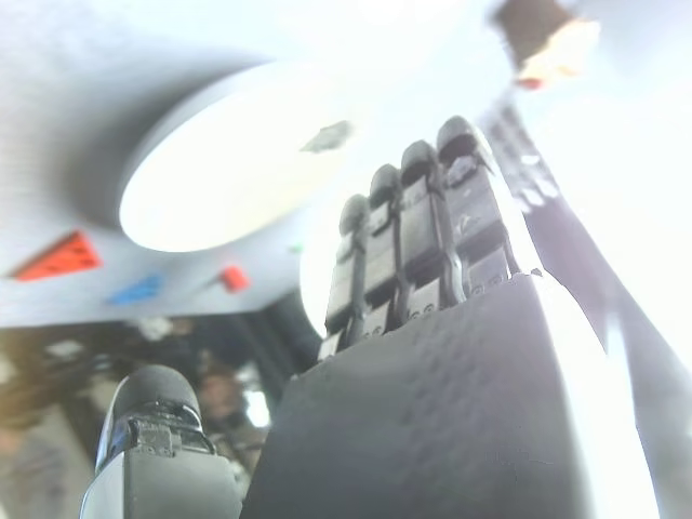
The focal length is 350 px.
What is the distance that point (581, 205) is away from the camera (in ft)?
1.68

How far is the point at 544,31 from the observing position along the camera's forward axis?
0.864 feet

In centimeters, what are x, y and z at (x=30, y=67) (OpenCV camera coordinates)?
(-12.9, -8.0, 13.0)

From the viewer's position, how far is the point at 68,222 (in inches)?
8.61

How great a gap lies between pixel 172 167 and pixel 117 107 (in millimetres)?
65

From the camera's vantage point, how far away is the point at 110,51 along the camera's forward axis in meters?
0.14

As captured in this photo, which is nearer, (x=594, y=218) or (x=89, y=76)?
(x=89, y=76)

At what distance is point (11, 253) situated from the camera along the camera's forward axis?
8.25 inches

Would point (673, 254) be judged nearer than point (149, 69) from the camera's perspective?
No

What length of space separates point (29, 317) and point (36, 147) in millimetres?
203

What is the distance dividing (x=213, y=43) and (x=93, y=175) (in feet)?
0.34

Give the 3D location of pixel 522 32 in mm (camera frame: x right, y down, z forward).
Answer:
(120, -191, 275)

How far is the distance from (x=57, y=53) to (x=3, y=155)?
5.8cm

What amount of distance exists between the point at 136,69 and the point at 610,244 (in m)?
0.57

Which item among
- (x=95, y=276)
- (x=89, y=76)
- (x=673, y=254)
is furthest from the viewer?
(x=673, y=254)

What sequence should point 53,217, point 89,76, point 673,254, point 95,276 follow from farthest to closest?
point 673,254 → point 95,276 → point 53,217 → point 89,76

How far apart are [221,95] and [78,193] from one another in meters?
0.11

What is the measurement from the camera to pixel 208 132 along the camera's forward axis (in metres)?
0.22

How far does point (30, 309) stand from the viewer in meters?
0.28

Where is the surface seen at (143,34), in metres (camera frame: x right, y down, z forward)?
(-0.095, -0.102, 0.146)

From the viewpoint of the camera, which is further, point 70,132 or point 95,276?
point 95,276

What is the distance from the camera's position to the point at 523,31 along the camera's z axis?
0.901 feet

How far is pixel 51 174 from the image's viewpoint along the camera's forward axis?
0.588 ft
